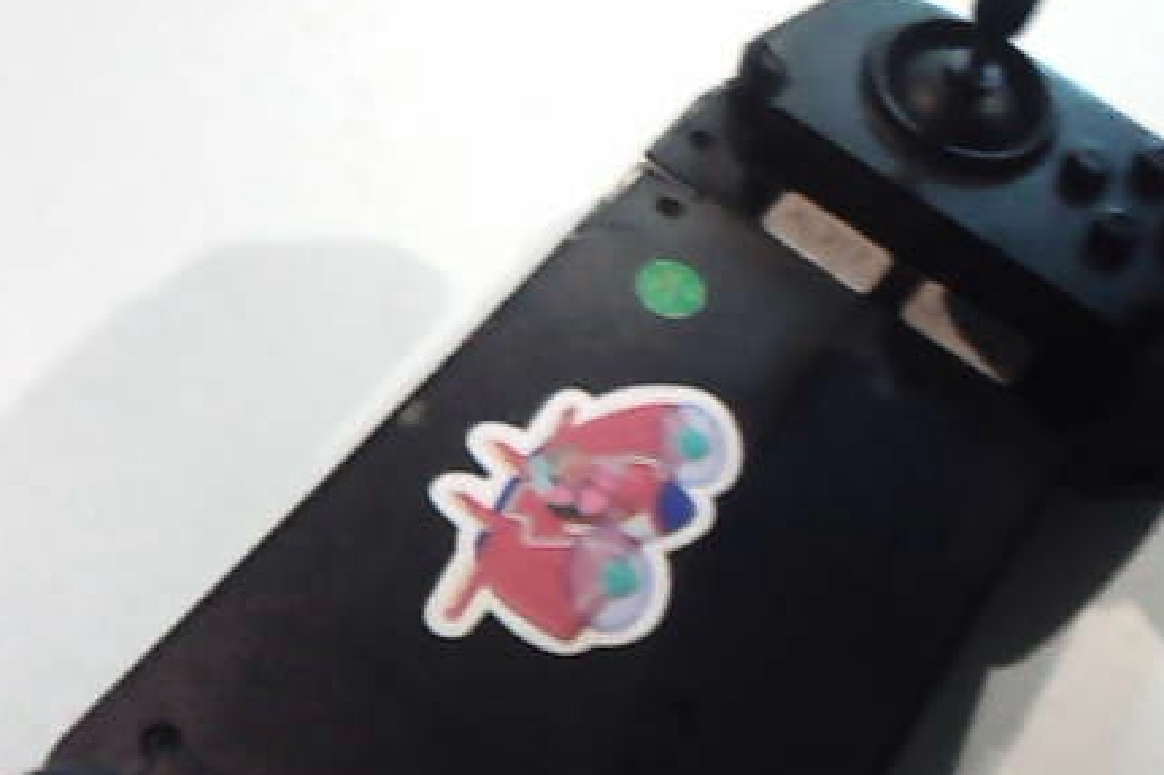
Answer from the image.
(1) Find the true width of the cartoon sticker near [576, 511].
A) 3.5 cm
B) 1.9 cm
Solution: A
(2) Give me the range from the camera to the cartoon sticker near [576, 511].
A) 22.8 cm
B) 16.0 cm
Solution: B
(3) How far away does the remote control near [582, 606] sit from the point where this was shot?
A) 15.4 cm
B) 9.1 cm
Solution: A
